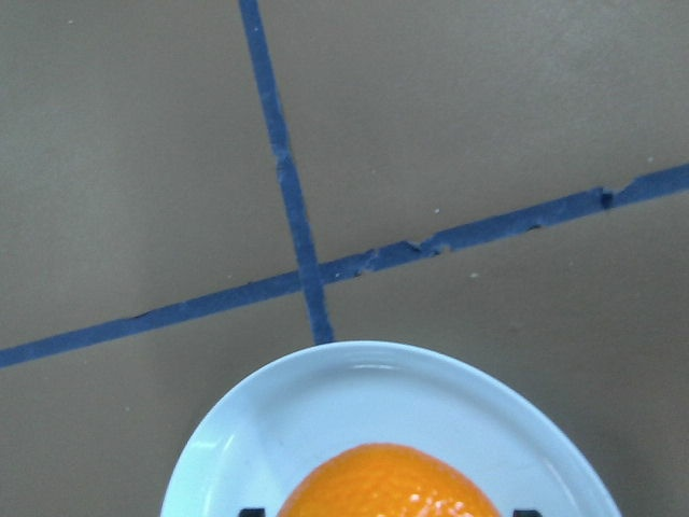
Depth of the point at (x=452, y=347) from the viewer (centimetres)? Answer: 20.8
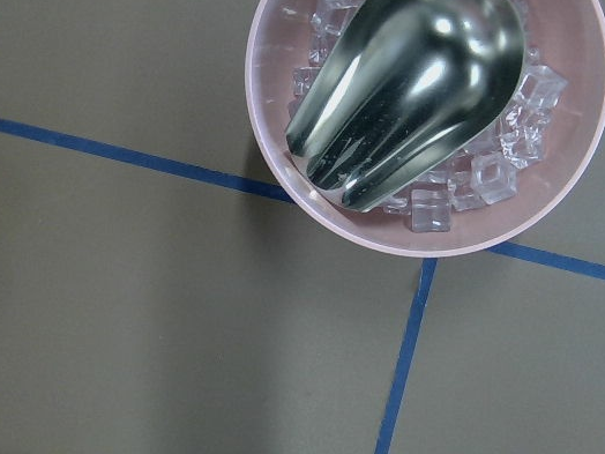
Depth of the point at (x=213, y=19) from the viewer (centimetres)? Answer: 39.2
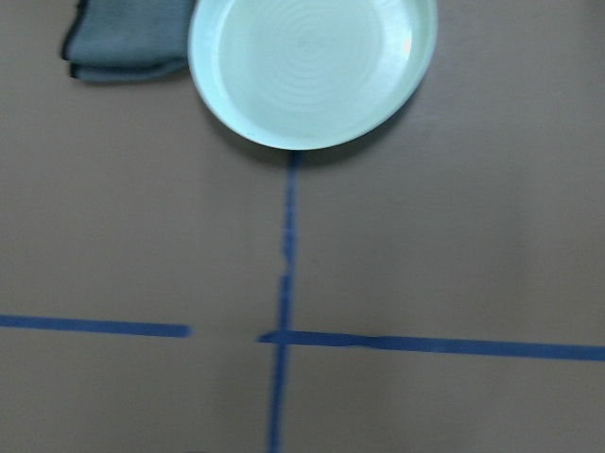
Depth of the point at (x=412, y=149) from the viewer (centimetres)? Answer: 33.0
